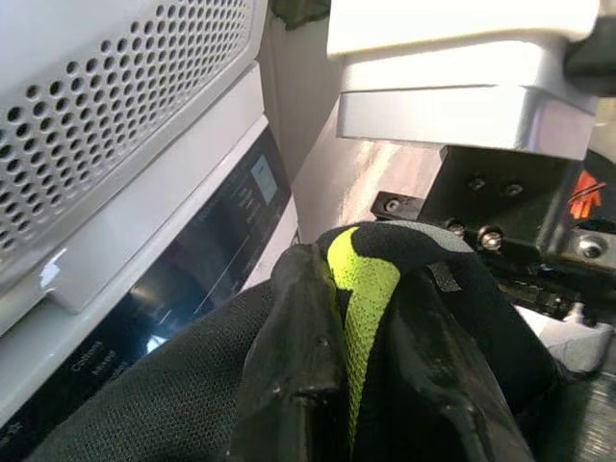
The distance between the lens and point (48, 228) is 16.8 cm.
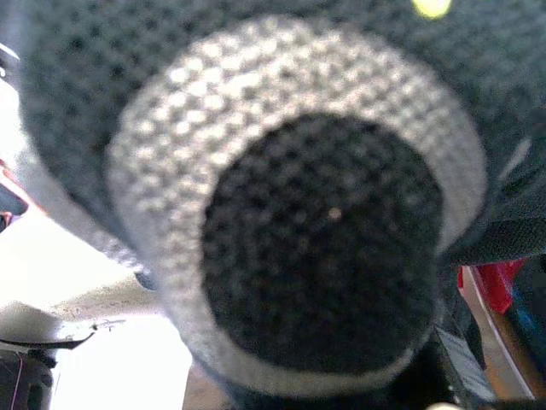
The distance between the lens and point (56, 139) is 6.4 cm.
